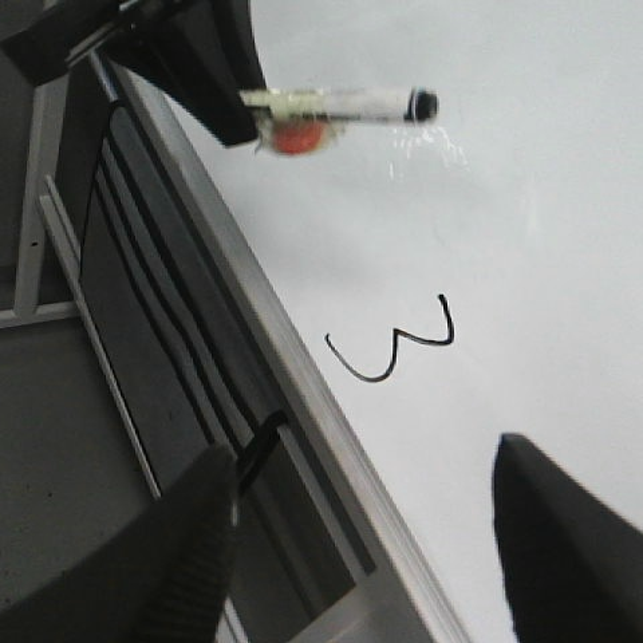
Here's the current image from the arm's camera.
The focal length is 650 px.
**Question:** Compute the distance between the fingertips and the marker located at (339, 106). Tell me briefly.
**Answer:** Close to 20.7 centimetres.

